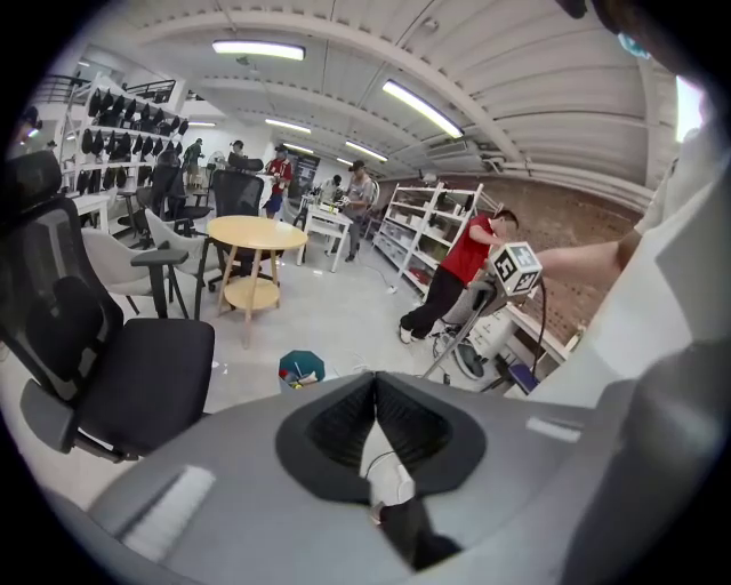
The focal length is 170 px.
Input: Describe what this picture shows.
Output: A fisheye view from a gripper shows a bright workshop-like room with chairs, a small round table, white shelves and several people.
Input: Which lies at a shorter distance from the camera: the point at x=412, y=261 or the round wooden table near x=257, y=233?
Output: round wooden table near x=257, y=233
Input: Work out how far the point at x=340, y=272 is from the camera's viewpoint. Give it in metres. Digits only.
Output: 2.54
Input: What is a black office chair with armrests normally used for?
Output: It is used for sitting on, usually while working at a desk.
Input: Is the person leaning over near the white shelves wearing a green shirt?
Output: No, the shirt is red.
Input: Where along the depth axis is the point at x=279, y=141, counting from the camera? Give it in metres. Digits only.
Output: 4.04
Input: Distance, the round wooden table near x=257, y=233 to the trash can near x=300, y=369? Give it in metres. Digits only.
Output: 0.78
